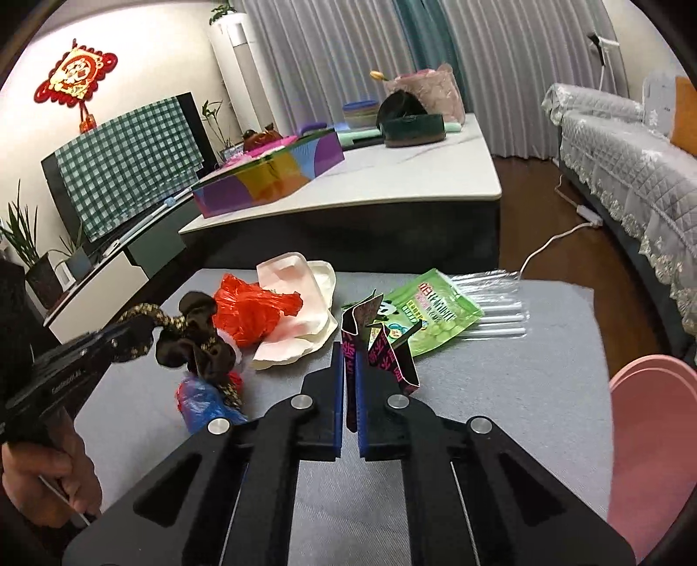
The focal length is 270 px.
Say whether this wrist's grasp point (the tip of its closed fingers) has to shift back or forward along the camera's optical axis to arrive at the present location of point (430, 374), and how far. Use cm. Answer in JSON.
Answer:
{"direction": "forward", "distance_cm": 7.9}

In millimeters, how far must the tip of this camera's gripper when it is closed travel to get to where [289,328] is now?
157

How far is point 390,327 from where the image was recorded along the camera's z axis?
0.809ft

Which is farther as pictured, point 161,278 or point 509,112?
point 509,112

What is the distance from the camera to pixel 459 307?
234 millimetres

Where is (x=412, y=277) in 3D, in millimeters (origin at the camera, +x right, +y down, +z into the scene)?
(75, -10, 310)

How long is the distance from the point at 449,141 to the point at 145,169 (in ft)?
5.08

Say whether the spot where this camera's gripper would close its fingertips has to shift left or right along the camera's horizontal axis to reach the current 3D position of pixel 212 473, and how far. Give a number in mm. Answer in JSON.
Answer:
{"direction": "left", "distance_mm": 34}

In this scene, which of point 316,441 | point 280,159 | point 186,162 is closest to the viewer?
point 316,441

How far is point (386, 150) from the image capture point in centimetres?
50.0

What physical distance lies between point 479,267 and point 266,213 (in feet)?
0.93

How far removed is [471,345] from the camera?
0.22m

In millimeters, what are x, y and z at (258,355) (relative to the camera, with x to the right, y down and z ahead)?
(-91, 70, 254)

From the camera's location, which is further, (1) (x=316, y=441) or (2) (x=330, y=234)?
(2) (x=330, y=234)

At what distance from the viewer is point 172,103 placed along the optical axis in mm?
1119

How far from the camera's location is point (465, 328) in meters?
0.22

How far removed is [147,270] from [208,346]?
4.194ft

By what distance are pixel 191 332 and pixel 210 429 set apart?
15.9 centimetres

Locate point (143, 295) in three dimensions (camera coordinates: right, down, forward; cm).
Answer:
(-106.2, 5.0, 108.7)

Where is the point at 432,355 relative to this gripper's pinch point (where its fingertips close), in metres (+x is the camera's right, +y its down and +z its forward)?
(0.073, 0.025, 0.093)

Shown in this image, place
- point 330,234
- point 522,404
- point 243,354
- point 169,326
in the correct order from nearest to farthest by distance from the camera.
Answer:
point 522,404 → point 169,326 → point 243,354 → point 330,234

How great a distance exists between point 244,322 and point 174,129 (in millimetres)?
1682

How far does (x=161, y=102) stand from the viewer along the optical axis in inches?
41.52

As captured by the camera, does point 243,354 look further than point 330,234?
No

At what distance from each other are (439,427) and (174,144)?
1836 mm

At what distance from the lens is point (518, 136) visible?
4.758 feet

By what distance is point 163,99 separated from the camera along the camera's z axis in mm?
1054
